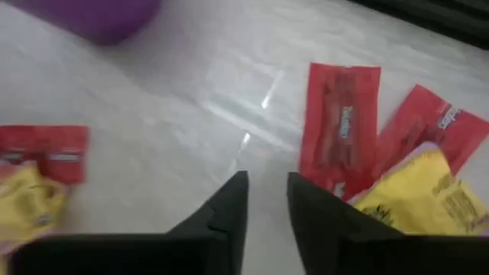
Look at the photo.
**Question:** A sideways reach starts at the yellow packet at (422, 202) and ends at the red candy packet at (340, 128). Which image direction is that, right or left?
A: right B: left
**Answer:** B

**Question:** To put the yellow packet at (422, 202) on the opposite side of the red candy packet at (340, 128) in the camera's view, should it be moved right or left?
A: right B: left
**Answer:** B

